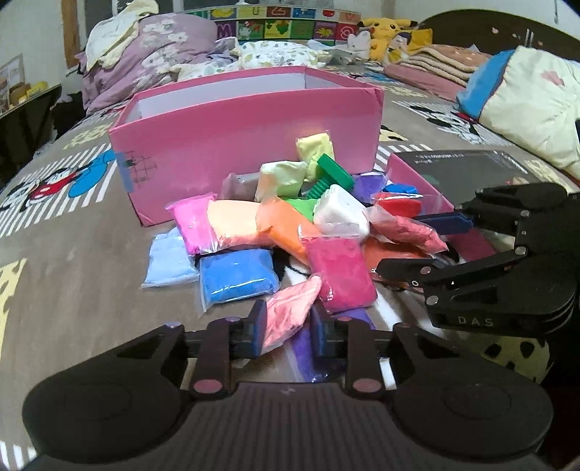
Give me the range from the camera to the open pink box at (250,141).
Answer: 9.2 in
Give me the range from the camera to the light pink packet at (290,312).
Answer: 5.9 in
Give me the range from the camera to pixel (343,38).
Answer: 59.4 in
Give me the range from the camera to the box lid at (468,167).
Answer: 11.4 in
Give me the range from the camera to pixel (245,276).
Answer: 7.3 in
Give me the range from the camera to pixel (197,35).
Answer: 38.4 in
